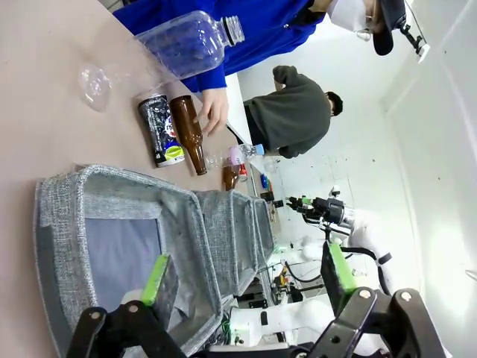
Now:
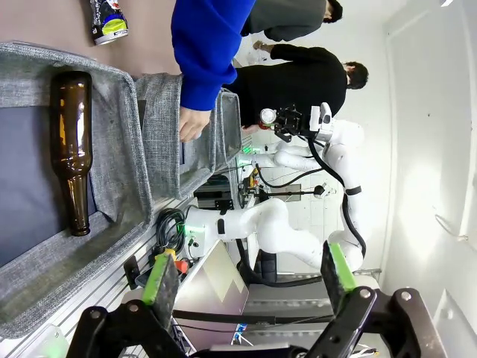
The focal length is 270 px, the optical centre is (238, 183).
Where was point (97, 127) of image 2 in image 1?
[167, 238]
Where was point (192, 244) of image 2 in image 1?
[238, 341]
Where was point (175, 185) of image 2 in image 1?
[235, 282]
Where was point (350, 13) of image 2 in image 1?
[348, 99]
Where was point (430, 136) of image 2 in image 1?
[444, 197]
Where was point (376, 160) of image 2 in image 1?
[398, 236]
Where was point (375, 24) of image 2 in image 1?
[372, 103]
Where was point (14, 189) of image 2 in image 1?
[112, 287]
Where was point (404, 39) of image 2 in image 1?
[402, 111]
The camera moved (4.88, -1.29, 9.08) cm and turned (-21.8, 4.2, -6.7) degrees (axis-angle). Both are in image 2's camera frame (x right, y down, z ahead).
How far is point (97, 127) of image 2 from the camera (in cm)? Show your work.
In image 1: (167, 238)
Lens distortion: too large to triangulate
Estimated depth ≈ 34.7 cm
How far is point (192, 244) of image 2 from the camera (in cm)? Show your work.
In image 1: (238, 341)
Lens distortion: too large to triangulate
Estimated depth ≈ 101.0 cm
